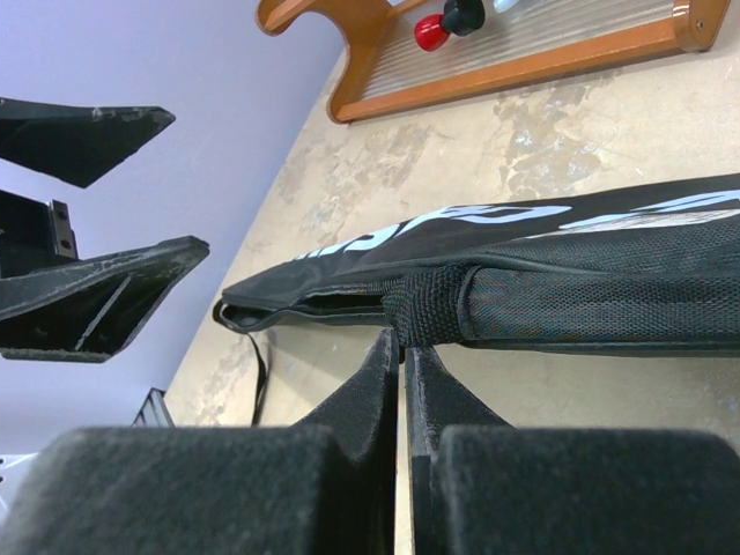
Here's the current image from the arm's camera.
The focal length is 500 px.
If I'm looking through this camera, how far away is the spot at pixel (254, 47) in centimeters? It's about 85 cm away.
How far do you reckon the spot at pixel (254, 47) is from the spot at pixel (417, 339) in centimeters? Close to 84 cm.
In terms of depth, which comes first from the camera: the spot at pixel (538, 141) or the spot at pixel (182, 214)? The closer one is the spot at pixel (538, 141).
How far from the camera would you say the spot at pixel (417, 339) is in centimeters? It's 13 cm away.
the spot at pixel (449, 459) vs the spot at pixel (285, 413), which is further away The spot at pixel (285, 413) is more distant.
